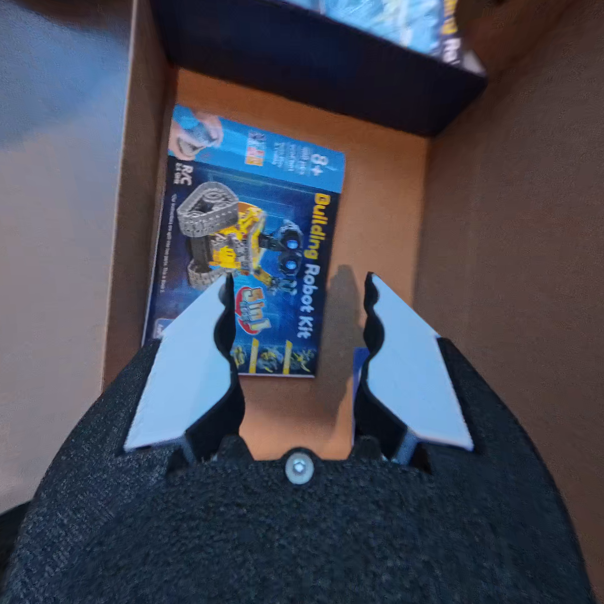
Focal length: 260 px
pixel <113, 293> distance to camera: 139 mm
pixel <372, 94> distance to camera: 195 mm
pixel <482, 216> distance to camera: 168 mm
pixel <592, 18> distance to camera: 115 mm
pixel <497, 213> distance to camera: 158 mm
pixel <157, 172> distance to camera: 183 mm
